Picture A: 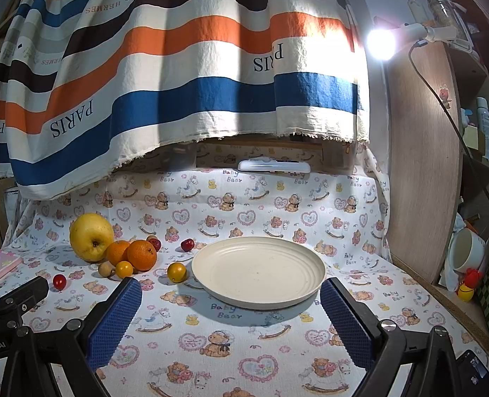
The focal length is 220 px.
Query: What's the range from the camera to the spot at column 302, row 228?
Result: Around 436 mm.
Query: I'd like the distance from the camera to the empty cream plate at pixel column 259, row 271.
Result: Around 313 mm.
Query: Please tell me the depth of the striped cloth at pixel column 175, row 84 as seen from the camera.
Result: Around 345 mm.
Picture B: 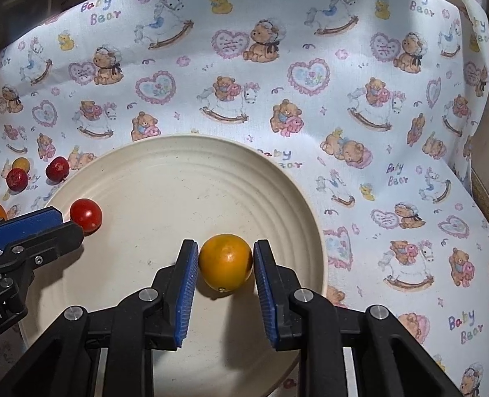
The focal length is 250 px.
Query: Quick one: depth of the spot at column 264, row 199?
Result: Around 165 mm.
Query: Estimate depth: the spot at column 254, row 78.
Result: Around 192 mm.
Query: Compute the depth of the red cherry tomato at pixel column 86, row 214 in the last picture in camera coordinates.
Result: Around 150 mm.
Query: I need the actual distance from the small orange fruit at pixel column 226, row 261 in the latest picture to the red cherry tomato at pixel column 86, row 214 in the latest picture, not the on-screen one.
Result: Around 107 mm.
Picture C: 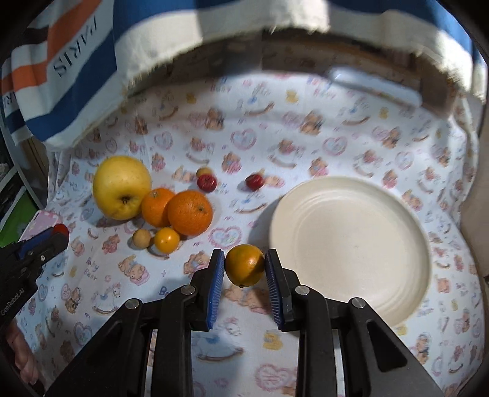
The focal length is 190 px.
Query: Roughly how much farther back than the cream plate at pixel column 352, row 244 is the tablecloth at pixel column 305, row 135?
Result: Around 57 mm.
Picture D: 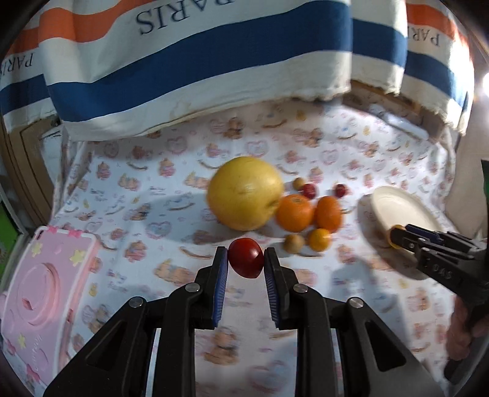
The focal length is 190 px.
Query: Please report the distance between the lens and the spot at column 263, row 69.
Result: Around 169 mm.
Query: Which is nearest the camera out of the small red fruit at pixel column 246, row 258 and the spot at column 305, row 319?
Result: The spot at column 305, row 319.
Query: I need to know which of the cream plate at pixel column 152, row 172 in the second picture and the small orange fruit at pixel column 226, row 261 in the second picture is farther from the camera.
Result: The cream plate.
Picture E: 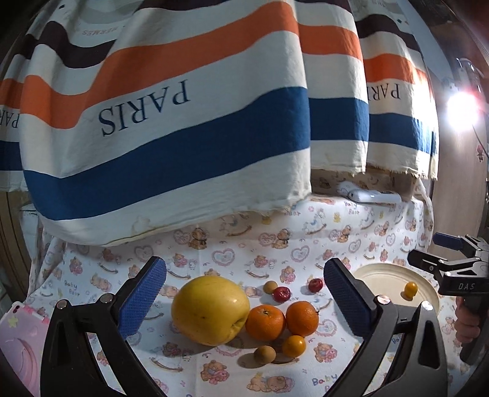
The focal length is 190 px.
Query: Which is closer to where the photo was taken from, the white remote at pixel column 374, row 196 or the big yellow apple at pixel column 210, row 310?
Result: The big yellow apple.
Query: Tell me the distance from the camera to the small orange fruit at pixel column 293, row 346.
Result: Around 158 mm.
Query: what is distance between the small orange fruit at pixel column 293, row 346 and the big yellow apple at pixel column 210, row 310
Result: Around 103 mm.
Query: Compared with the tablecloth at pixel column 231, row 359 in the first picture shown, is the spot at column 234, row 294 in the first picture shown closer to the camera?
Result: Nope.
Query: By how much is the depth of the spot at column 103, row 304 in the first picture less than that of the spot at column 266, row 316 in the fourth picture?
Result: 86 mm.
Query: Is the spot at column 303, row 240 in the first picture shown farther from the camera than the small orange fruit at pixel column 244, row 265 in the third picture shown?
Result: Yep.
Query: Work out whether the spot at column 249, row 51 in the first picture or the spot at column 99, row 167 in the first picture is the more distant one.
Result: The spot at column 249, row 51 in the first picture.
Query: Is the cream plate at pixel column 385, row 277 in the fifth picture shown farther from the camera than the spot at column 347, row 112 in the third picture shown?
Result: Yep.
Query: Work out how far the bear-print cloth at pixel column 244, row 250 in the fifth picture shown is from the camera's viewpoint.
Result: Around 291 mm.
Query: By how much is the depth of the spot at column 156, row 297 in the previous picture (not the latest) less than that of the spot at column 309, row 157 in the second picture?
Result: 52 mm.
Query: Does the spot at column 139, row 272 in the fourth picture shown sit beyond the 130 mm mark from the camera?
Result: Yep.
